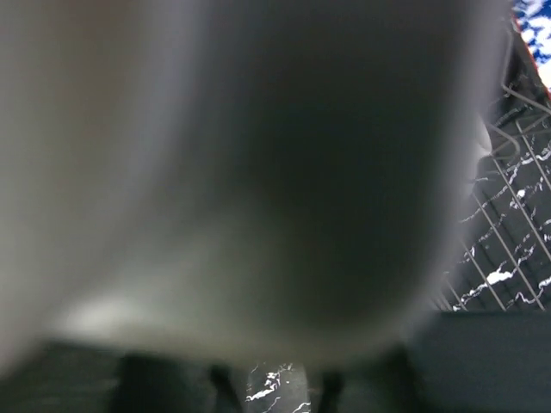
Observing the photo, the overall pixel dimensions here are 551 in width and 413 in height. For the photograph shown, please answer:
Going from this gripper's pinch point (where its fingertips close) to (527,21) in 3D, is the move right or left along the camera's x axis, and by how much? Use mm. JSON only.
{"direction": "right", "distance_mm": 148}

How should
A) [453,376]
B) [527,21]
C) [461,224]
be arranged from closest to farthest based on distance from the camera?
[453,376] < [527,21] < [461,224]

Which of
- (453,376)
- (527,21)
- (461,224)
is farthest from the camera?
(461,224)

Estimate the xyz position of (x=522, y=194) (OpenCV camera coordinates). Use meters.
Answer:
(0.229, -0.014, 0.314)

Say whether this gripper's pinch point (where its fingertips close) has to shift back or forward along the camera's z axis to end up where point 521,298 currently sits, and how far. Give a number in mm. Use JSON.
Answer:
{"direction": "forward", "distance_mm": 183}

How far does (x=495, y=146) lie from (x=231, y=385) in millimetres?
319

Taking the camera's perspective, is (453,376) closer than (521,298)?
Yes

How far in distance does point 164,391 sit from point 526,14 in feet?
0.862

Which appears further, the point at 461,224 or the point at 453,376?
the point at 461,224

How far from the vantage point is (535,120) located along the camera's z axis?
30.3cm

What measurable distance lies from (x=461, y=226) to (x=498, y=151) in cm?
7.6

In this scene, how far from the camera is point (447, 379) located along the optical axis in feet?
0.098

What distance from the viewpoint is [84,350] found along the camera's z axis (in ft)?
0.108

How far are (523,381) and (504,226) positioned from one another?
1.142ft

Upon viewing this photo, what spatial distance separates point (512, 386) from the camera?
0.029 m

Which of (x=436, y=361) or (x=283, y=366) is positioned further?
(x=283, y=366)

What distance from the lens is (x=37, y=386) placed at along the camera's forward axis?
0.098 ft

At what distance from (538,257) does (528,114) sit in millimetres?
138

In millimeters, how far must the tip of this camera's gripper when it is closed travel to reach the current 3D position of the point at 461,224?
242

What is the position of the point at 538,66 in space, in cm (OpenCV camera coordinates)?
(15.4, -8.5, 19.8)

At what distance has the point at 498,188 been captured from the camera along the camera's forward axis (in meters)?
0.312

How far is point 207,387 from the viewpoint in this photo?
0.066 metres

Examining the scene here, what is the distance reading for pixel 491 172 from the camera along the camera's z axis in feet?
1.015

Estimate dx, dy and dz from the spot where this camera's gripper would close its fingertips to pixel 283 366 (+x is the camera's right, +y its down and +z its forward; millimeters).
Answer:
(7, 136, 184)

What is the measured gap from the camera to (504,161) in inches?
12.13

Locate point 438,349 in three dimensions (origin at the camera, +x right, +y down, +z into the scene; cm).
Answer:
(1.5, 1.3, 3.1)
